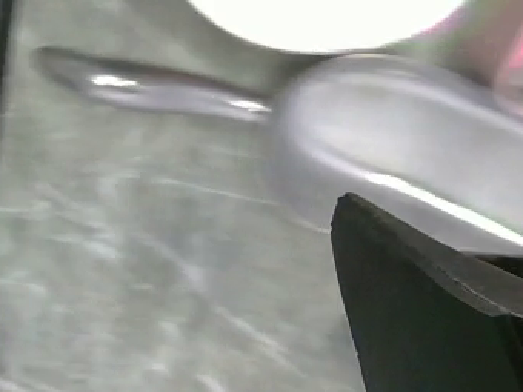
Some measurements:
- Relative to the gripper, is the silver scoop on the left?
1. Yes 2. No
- 2
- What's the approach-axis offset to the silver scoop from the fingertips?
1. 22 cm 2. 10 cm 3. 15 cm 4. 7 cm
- 2
